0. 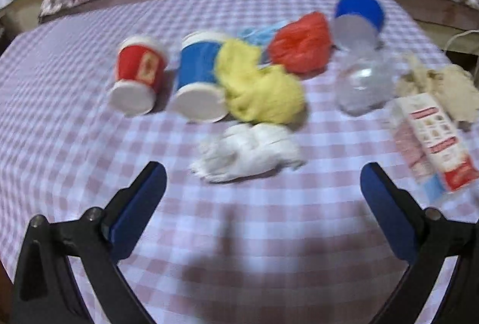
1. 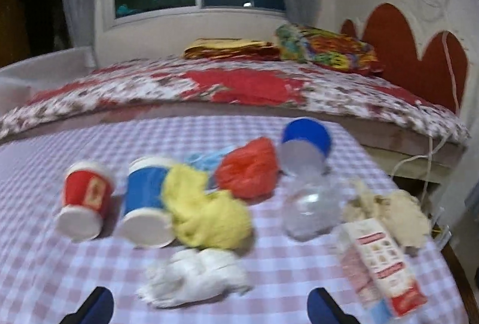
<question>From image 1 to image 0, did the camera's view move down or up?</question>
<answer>Down.</answer>
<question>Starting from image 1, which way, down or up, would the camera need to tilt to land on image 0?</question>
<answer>Down.</answer>
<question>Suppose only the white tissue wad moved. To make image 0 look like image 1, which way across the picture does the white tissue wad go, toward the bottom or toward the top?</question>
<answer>Toward the bottom.</answer>
